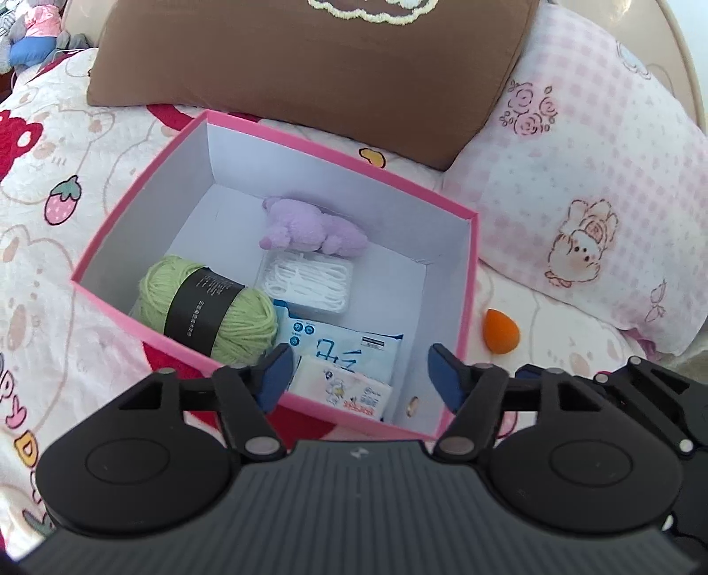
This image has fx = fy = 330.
- closer one (pixel (275, 463), pixel (146, 321)): Pixel (275, 463)
- range to pixel (128, 217): 22 cm
- distance pixel (275, 463) to pixel (224, 101): 47 cm
